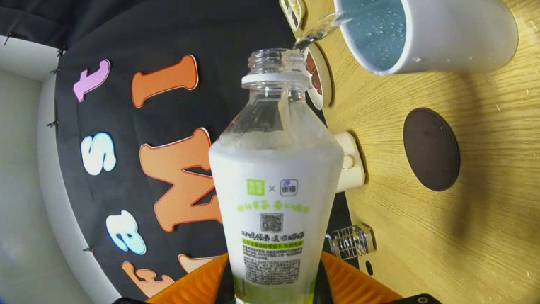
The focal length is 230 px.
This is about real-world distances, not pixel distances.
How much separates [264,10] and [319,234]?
35.87 inches

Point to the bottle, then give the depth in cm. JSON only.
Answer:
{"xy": [274, 198], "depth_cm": 8.3}

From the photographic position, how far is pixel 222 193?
0.09 meters

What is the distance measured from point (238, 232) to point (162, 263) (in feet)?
3.05

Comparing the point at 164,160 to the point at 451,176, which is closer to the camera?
the point at 451,176

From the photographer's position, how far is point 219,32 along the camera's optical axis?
2.418ft

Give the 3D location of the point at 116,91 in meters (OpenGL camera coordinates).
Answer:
(-0.639, 0.290, -0.781)

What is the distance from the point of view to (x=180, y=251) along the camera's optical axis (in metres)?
0.75

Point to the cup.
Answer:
(424, 17)

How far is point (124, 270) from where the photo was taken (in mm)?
814

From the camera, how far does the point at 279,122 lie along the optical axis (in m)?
0.09

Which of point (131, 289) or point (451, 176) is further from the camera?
point (131, 289)

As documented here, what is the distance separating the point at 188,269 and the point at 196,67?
86.2 cm

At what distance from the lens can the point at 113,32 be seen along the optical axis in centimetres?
79.3

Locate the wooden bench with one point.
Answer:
(524,177)

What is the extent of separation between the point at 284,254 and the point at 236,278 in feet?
0.13

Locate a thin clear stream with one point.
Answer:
[320,27]

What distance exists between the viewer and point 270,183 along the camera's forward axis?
81 mm

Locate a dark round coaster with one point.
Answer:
[430,149]

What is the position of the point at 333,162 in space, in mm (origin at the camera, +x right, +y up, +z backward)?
(24, -5, -87)

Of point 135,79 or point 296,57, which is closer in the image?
point 296,57

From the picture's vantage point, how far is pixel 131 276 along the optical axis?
81.0 centimetres
